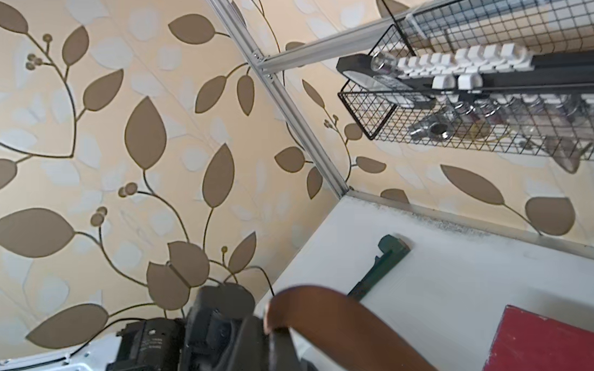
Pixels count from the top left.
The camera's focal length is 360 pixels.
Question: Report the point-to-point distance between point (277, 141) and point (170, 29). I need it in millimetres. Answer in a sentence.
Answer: They're about 395 millimetres apart.

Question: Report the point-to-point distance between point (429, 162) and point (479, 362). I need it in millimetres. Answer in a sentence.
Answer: They're about 319 millimetres apart.

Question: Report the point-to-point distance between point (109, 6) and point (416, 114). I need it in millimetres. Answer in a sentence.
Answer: They're about 698 millimetres apart.

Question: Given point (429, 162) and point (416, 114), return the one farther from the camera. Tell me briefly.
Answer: Point (429, 162).

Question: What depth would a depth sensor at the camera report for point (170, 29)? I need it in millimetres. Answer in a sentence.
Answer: Point (170, 29) sits about 811 millimetres away.

